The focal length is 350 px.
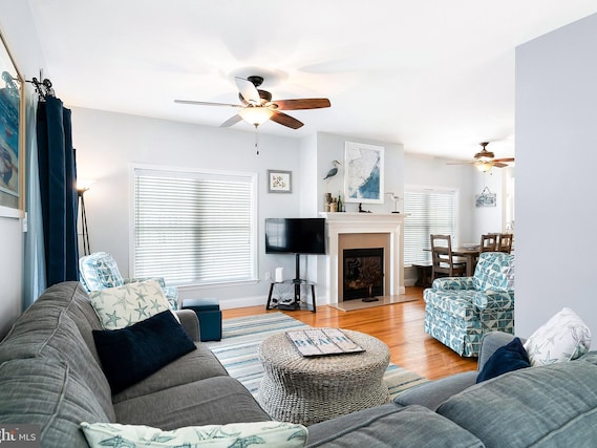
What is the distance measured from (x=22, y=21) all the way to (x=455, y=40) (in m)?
2.72

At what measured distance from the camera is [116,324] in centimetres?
195

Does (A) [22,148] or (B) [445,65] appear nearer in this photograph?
(A) [22,148]

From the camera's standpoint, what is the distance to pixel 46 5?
217cm

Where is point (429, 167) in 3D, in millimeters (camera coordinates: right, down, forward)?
(2601, -1123, 6925)

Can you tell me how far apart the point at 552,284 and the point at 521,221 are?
19.0 inches

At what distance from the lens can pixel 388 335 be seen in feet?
12.6

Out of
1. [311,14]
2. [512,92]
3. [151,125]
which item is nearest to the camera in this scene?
[311,14]

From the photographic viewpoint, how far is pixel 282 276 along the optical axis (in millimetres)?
5227

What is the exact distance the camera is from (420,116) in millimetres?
4366

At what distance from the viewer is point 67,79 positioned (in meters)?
3.26

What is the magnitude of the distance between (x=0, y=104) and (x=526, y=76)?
3.12 meters

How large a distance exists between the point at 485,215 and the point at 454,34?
5632mm

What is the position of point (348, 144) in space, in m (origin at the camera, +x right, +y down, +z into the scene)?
(0.77, -1.22, 5.35)

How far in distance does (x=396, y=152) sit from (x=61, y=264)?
16.5 ft

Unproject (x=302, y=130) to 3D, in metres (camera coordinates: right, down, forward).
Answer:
(0.06, -1.33, 5.02)

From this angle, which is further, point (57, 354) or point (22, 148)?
point (22, 148)

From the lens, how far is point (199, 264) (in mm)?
4875

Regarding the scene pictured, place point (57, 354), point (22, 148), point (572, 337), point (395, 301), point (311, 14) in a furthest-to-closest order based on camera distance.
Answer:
1. point (395, 301)
2. point (311, 14)
3. point (22, 148)
4. point (572, 337)
5. point (57, 354)

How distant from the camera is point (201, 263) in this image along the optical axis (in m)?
4.89

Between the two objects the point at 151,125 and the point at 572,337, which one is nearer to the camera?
the point at 572,337

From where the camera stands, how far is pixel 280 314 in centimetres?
469

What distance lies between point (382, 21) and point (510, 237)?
494cm
